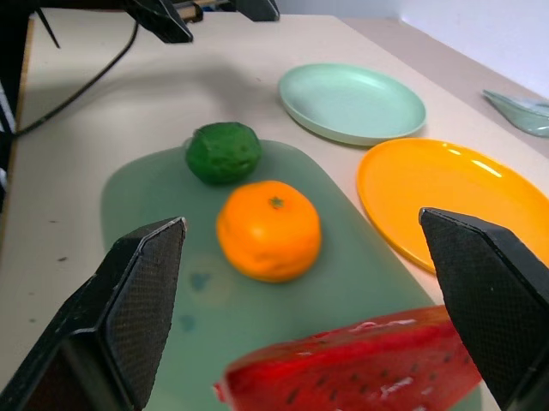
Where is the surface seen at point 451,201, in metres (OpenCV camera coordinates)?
(0.182, -0.004, 0.342)

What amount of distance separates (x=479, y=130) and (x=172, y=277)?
516 millimetres

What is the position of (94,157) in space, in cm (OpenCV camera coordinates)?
(-16.7, -4.5, 31.8)

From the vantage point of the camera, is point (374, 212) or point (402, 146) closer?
point (374, 212)

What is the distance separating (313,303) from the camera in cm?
23.9

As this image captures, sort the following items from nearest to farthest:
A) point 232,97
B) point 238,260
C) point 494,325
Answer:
point 494,325
point 238,260
point 232,97

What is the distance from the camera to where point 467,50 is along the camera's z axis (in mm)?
714

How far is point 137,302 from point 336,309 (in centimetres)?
19.4

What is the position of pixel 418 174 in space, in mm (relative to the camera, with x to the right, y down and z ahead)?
(158, -34, 364)

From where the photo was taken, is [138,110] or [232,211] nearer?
[232,211]

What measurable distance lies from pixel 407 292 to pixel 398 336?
0.409 ft

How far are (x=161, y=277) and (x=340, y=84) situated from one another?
47.7cm

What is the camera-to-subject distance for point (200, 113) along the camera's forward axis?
39.3 cm

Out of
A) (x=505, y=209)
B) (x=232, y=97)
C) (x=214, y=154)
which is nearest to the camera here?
(x=214, y=154)

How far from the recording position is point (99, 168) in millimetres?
309

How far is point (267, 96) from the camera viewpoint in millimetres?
448

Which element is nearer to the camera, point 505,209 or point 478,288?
point 478,288

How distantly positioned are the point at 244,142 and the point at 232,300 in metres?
0.13

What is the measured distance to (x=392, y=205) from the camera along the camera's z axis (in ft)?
1.06

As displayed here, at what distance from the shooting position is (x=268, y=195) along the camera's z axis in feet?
0.74

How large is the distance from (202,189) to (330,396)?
0.21m

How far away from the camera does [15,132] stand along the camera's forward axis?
326mm

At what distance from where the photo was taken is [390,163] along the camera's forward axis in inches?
14.37
